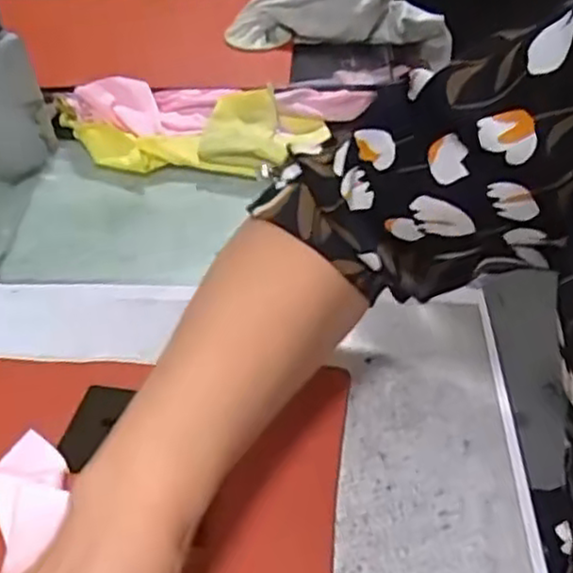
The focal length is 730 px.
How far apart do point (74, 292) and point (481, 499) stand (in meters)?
0.28

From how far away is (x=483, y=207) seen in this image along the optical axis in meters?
0.29

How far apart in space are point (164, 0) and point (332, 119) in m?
0.30

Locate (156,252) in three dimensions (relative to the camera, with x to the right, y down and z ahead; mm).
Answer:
(-89, -24, 506)

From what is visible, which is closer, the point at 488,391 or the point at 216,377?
the point at 216,377

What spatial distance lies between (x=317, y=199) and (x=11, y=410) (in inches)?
7.90

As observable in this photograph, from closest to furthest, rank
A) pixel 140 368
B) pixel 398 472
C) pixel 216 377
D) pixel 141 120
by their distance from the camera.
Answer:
pixel 216 377, pixel 398 472, pixel 140 368, pixel 141 120

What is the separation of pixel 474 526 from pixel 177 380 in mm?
155

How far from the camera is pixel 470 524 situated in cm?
34.1

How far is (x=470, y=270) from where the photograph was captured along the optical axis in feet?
1.20

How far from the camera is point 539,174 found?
0.26 m

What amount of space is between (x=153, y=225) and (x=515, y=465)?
0.982 ft

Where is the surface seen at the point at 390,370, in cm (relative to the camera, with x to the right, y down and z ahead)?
(5.9, 4.7, 40.9)

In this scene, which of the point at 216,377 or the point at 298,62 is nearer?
the point at 216,377

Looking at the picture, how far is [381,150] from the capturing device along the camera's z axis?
31.4 centimetres

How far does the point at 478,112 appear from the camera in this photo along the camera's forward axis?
0.27 meters

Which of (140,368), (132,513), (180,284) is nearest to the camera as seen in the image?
(132,513)

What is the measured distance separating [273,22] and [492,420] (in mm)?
444

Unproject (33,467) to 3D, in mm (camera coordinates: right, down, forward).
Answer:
(-121, 86, 363)

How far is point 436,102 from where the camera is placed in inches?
11.43

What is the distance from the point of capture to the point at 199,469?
289mm

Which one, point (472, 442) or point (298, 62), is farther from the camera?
point (298, 62)

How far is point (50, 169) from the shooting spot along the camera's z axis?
1.927ft
